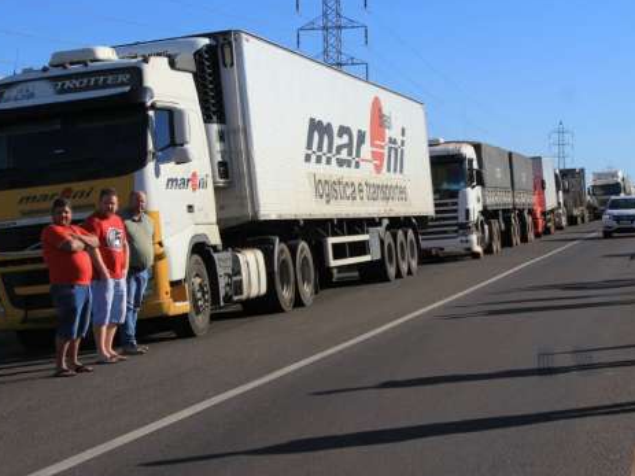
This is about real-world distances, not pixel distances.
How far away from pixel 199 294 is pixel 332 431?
22.8 feet

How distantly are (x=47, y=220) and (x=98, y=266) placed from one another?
1712mm

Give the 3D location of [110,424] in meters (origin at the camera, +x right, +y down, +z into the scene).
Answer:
(-1.53, 1.38, 7.94)

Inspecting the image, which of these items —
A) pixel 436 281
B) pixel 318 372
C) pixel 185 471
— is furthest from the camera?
pixel 436 281

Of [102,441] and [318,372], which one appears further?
[318,372]

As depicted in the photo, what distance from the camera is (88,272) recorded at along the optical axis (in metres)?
11.0

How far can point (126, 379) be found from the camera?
1034cm

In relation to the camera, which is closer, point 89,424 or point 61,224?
point 89,424

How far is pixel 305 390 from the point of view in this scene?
349 inches

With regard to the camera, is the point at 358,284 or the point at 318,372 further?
the point at 358,284

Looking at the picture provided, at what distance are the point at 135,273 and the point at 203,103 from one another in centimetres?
372

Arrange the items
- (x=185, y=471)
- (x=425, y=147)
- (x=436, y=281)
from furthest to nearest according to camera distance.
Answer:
(x=425, y=147)
(x=436, y=281)
(x=185, y=471)

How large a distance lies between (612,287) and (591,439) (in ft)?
39.3

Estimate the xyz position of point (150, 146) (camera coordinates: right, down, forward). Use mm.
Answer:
(-1985, -1091, 12763)

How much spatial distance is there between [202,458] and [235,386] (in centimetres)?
278

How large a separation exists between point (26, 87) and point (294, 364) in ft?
17.5

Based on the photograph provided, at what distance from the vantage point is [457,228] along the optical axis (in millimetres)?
30592

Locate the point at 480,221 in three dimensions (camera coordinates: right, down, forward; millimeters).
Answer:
(4990, -503, 32496)

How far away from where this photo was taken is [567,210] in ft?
211

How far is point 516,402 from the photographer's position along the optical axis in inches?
311

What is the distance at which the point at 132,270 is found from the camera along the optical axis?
12076 mm

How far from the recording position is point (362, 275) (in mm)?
24087

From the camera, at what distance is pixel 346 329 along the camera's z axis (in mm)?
13439
